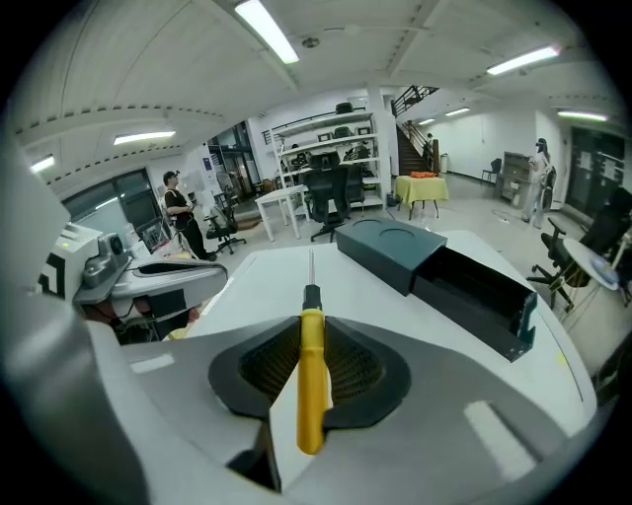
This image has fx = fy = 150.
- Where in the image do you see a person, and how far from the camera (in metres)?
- (x=180, y=213), 1.8 m
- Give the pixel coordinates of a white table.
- (x=266, y=287)
